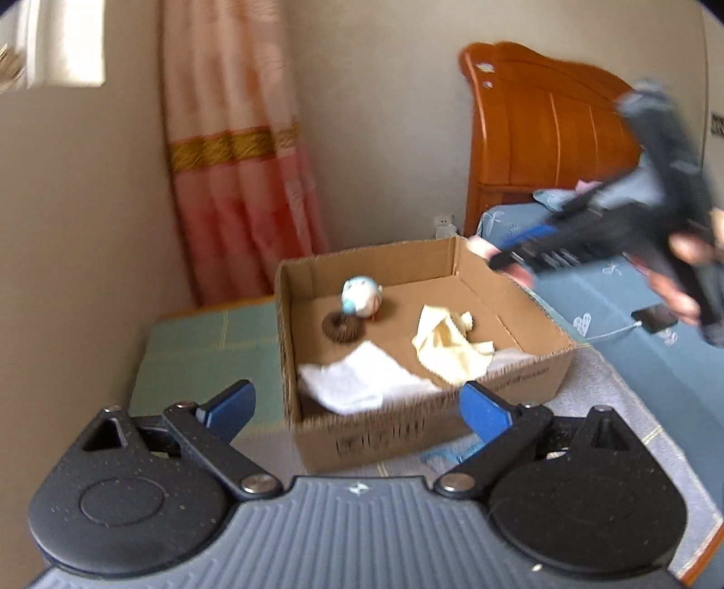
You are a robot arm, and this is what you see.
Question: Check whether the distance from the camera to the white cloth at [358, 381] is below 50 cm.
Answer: yep

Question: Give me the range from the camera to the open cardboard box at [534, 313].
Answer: 31.3 cm from the camera.

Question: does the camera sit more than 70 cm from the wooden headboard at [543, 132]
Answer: yep

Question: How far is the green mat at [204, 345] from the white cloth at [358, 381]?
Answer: About 21.3 cm.

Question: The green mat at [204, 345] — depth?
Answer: Around 39.0 cm.

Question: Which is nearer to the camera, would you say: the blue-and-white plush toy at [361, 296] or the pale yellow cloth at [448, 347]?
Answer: The pale yellow cloth sits closer.

